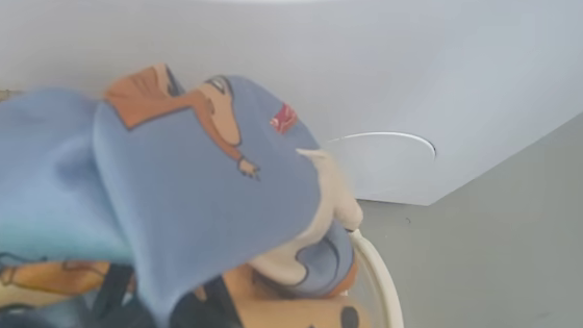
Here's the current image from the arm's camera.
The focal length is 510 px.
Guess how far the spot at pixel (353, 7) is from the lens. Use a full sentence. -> Along the camera's viewing axis, the spot at pixel (353, 7) is 242 millimetres out.
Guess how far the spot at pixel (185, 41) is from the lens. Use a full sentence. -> Along the camera's viewing axis, the spot at pixel (185, 41) is 248 millimetres out.
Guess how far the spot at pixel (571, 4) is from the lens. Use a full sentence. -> Along the camera's viewing axis, the spot at pixel (571, 4) is 259 millimetres out.
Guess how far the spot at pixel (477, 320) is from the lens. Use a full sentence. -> Along the camera's viewing axis, the spot at pixel (477, 320) is 475 millimetres out.
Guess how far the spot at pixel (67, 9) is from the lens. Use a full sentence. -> Along the camera's viewing axis, the spot at pixel (67, 9) is 216 millimetres out.
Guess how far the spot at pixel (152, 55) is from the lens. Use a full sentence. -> Along the camera's viewing axis, the spot at pixel (152, 55) is 253 millimetres out.
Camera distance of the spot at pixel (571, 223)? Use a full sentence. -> Along the camera's viewing axis, the spot at pixel (571, 223) is 568 millimetres out.
